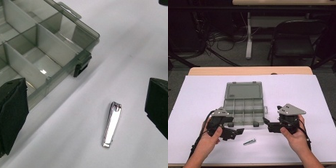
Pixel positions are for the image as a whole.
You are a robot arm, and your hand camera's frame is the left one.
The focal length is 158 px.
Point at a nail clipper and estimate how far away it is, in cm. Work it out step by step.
Pixel: (111, 124)
Opposite edges: (107, 147), (117, 102)
Apparent span = sqrt((117 - 107)**2 + (147 - 102)**2) = 46 px
True span ~ 5.4 cm
Depth = focal length * true span / apparent span = 158 * 5.4 / 46 = 18.5 cm
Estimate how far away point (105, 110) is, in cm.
20.3
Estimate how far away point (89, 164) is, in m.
0.17
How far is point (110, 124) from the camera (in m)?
0.19
